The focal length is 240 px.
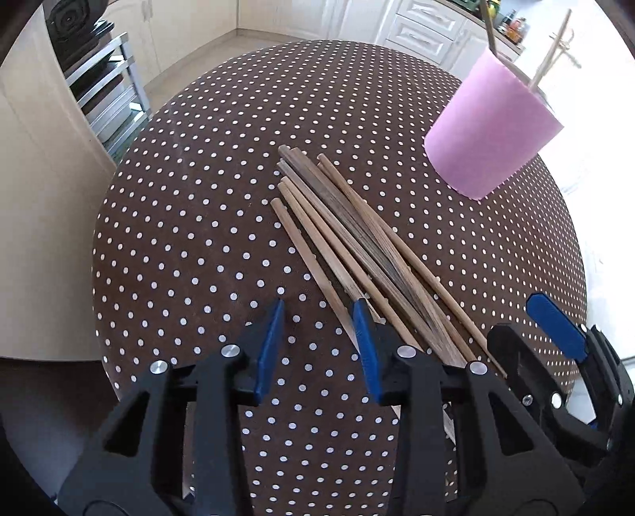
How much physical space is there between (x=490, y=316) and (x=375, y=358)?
153 millimetres

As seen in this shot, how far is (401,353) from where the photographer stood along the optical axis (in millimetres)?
70

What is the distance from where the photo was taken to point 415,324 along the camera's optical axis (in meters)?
0.135

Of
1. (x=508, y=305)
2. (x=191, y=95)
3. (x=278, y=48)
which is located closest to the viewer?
(x=508, y=305)

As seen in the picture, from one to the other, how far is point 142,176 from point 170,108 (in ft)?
0.299

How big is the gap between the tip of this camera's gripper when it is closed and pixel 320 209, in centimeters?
6.2

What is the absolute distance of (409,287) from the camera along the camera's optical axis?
5.34 inches

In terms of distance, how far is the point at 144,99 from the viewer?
0.546 m

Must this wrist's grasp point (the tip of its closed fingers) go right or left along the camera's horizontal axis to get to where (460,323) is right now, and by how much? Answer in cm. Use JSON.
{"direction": "right", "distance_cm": 9.8}

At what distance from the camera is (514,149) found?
12.6 centimetres

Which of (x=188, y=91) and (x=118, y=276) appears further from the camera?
(x=188, y=91)

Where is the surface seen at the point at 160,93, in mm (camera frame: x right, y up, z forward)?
(-962, 925, 1034)

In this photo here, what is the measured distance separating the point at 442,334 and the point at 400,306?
35 millimetres

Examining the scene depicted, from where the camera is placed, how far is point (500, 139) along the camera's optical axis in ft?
0.415

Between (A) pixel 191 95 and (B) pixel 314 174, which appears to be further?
(A) pixel 191 95

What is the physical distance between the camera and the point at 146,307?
5.26 inches

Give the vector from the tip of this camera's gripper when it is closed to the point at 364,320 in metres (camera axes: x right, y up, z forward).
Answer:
(0.018, 0.005, -0.036)

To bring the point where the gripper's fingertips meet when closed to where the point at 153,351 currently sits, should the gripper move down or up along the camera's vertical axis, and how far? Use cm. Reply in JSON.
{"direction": "down", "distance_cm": 3.5}

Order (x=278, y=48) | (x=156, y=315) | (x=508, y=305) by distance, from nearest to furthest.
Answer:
(x=156, y=315) → (x=508, y=305) → (x=278, y=48)

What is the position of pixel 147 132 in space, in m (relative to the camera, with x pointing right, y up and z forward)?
(-0.172, 0.114, 0.182)

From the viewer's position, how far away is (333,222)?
14.9cm

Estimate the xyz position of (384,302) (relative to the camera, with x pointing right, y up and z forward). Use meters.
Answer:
(0.037, -0.032, 0.136)

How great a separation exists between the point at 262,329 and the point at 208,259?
0.087m

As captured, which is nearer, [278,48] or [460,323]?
[460,323]

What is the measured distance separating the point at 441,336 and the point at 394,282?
48mm

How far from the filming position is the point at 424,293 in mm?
136

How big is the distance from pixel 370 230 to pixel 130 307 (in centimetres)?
17.2
